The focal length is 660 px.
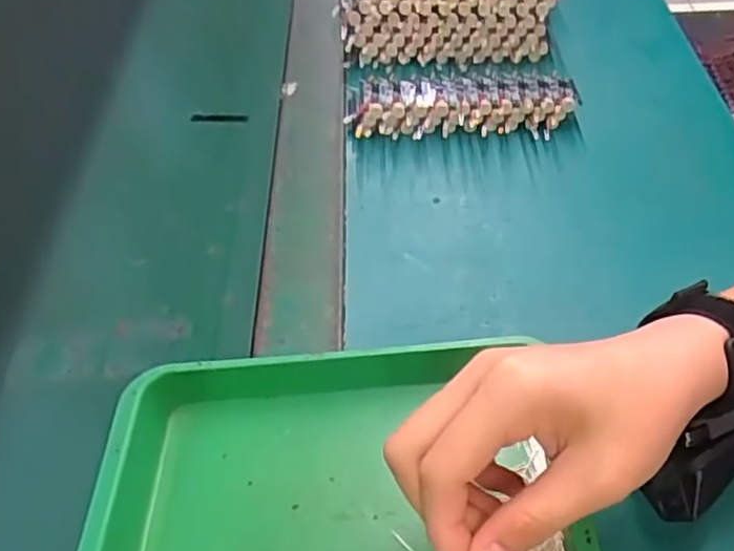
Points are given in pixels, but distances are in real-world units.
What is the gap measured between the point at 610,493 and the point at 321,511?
14.8 cm

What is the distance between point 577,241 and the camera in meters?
0.43

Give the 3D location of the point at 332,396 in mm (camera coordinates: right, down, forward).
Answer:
(-16, 64, 355)

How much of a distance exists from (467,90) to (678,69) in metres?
0.20

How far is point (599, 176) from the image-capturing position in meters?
0.47

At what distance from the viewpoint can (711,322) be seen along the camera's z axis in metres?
0.24

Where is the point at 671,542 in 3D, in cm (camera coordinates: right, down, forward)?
(13.8, 12.2, 27.1)

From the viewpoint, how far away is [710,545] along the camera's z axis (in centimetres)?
26.9

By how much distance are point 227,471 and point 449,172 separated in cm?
26.2

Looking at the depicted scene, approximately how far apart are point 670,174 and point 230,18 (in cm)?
49.6

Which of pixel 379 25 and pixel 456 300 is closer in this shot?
pixel 456 300

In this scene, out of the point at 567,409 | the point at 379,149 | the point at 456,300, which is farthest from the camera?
the point at 379,149

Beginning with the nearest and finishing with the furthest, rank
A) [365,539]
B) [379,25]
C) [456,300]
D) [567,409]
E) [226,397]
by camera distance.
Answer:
[567,409], [365,539], [226,397], [456,300], [379,25]

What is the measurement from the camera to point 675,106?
52.5 cm

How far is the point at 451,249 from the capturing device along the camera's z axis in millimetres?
434

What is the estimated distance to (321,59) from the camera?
60.3 centimetres

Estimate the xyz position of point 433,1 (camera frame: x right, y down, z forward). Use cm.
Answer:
(5.9, -21.7, 56.6)

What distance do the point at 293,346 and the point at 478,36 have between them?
12.82 inches

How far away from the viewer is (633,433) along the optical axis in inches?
8.19

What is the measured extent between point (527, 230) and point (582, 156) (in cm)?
9.5

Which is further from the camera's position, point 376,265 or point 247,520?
point 376,265

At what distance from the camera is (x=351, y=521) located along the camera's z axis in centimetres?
30.2

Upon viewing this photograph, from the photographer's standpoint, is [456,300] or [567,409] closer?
[567,409]
